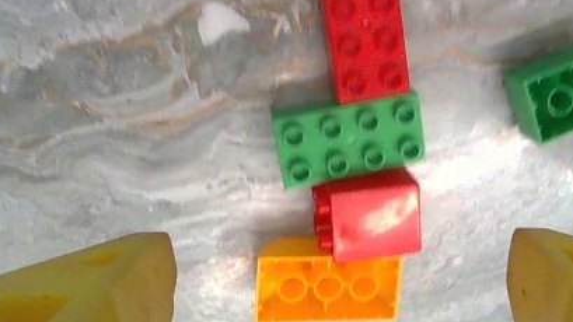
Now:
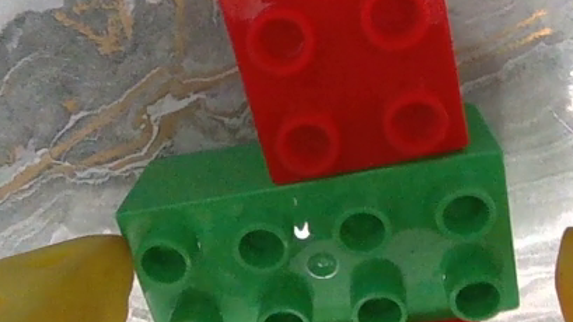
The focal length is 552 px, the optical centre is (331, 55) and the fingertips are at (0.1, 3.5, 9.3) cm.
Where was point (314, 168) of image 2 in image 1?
[355, 96]
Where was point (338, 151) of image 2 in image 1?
[365, 89]
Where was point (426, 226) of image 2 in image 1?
[392, 122]
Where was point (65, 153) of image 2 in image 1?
[234, 94]
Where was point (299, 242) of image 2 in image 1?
[346, 129]
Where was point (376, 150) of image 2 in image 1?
[379, 89]
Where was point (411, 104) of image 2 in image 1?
[393, 72]
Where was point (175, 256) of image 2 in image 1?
[299, 134]
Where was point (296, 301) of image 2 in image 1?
[342, 155]
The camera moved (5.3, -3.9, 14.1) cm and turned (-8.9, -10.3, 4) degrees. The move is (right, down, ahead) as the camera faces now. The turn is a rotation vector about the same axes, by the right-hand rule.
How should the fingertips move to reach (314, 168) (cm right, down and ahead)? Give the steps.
In image 1: (355, 96)
Lens distortion: small
Corrected for the turn = (355, 96) rotated by (8.9, 10.3, -4) degrees = (456, 4)
Disparity in y = 4 − 168 = -164 px
Pixels from centre = 4 − 55 = -51 px
Depth = (focal length × move down − pixels from centre × move ahead) / disparity = (552 × (-3.9) − (-51) × 14.1) / (-164) = (-2152.8 − (-719.1)) / (-164) = -1433.7 / (-164) = 8.7 cm
Right of the camera = (x − centre x) × depth / focal length = (314 − 331) × 8.7 / 552 = -0.3 cm
Down from the camera = (y − centre y) × depth / focal length = (168 − 55) × 8.7 / 552 = 1.8 cm
From the fingertips = (right, down, depth) − fingertips = (-0.3, 1.8, 8.7) − (0.1, 3.5, 9.3) = (-0.4, -1.7, -0.6) cm
Between the fingers? maybe
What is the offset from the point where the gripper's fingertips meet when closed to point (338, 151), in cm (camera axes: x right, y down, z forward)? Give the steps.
In image 1: (365, 89)
Lens distortion: small
Corrected for the turn = (365, 89) rotated by (8.9, 10.3, -4) degrees = (467, -3)
Disparity in y = -3 − 151 = -154 px
Pixels from centre = -3 − 55 = -58 px
Depth = (focal length × move down − pixels from centre × move ahead) / disparity = (552 × (-3.9) − (-58) × 14.1) / (-154) = (-2152.8 − (-817.8)) / (-154) = -1335 / (-154) = 8.7 cm
Right of the camera = (x − centre x) × depth / focal length = (338 − 331) × 8.7 / 552 = 0.1 cm
Down from the camera = (y − centre y) × depth / focal length = (151 − 55) × 8.7 / 552 = 1.5 cm
From the fingertips = (right, down, depth) − fingertips = (0.1, 1.5, 8.7) − (0.1, 3.5, 9.3) = (0.0, -2.0, -0.6) cm
Between the fingers? no
